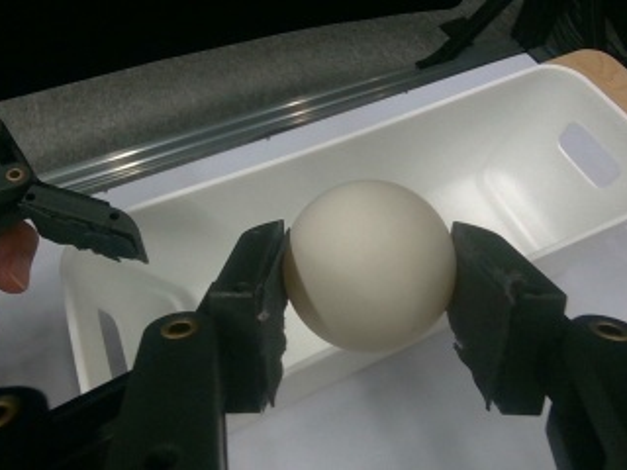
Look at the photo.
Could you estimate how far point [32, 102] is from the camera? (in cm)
122.4 centimetres.
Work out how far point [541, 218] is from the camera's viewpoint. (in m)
0.284 metres.
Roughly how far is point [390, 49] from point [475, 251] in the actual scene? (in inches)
53.7 inches.
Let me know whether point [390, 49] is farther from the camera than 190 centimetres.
Nope.
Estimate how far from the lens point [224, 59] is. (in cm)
129.4 centimetres.
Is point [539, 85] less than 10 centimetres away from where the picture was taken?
Nope.
